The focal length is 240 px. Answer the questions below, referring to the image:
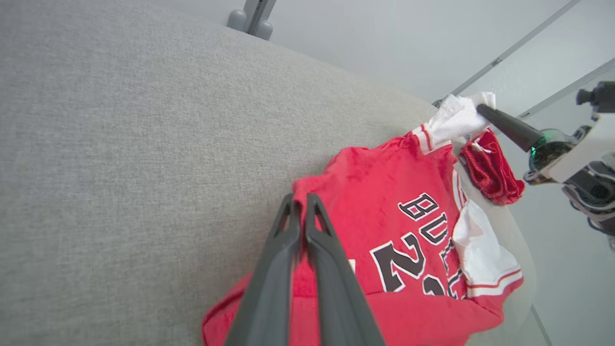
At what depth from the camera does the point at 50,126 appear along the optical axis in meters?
0.13

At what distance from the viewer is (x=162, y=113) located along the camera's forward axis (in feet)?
0.57

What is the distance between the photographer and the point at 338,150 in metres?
0.26

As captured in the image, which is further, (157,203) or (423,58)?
(423,58)

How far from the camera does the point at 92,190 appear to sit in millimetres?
129

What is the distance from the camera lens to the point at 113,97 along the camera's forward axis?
161 millimetres

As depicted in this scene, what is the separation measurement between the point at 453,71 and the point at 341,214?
1.09 metres

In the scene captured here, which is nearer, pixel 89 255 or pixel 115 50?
pixel 89 255

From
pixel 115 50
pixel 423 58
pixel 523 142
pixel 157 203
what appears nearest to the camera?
pixel 157 203

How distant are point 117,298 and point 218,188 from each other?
8.3cm

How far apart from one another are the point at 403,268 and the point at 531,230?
3.938ft

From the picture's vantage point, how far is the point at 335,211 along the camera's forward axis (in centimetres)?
21.1

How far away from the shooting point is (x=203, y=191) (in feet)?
0.53

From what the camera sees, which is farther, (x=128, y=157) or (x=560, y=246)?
(x=560, y=246)

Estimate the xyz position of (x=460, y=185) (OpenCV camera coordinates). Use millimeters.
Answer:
(270, 3, 408)

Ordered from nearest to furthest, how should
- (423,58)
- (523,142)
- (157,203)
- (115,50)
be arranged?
1. (157,203)
2. (115,50)
3. (523,142)
4. (423,58)

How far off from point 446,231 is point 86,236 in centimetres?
34.0

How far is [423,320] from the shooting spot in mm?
198

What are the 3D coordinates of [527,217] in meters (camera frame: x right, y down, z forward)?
(0.984, 0.150, 1.010)

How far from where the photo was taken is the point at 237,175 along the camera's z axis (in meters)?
0.18

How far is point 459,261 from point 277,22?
2.202 feet

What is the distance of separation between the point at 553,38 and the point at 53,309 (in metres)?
1.54

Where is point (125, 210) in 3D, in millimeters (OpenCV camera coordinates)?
(-105, 15, 133)
